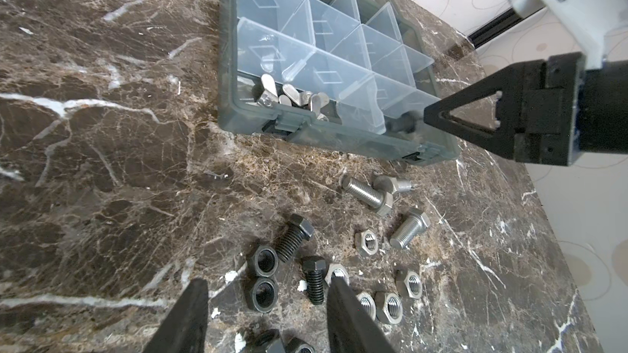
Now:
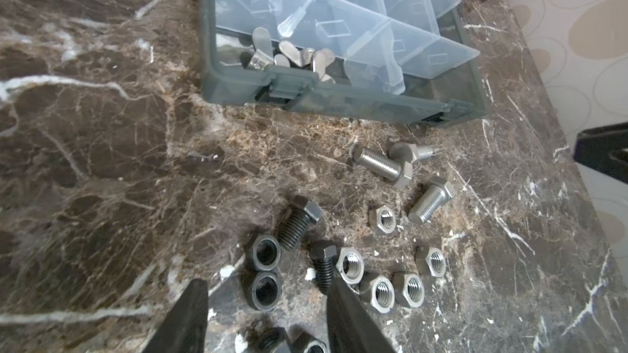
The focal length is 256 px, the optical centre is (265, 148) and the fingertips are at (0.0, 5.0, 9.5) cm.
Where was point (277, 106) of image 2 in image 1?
[279, 137]
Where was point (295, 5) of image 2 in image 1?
[297, 57]
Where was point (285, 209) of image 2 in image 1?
[283, 226]
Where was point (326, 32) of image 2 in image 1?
[322, 79]
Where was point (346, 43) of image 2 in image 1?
[338, 89]
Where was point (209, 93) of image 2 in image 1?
[225, 122]
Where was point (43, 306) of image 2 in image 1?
[78, 290]
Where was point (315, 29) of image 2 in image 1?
[313, 75]
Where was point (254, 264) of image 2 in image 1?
[255, 270]
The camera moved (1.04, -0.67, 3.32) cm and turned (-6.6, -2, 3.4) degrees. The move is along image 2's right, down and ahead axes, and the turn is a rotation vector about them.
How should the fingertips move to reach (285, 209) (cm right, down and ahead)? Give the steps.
Same point in image 1: (283, 226)
Lens distortion: small, but non-square pixels can throw off triangulation
Estimated depth ≈ 19.1 cm
Right of the camera ≈ 1.5 cm
Down from the camera ≈ 4.3 cm
From the fingertips = (right, down, depth) - fingertips = (1.5, 4.3, 19.1) - (0.0, 5.0, 9.5) = (1.5, -0.7, 9.6) cm
Between the fingers? no
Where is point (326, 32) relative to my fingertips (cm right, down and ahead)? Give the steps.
Same point in image 1: (322, 79)
Lens distortion: small, but non-square pixels can throw off triangulation
Estimated depth ≈ 21.9 cm
Right of the camera ≈ 5.2 cm
Down from the camera ≈ -9.2 cm
From the fingertips = (right, down, depth) - fingertips = (5.2, -9.2, 21.9) - (0.0, 5.0, 9.5) = (5.2, -14.2, 12.4) cm
Between the fingers? no
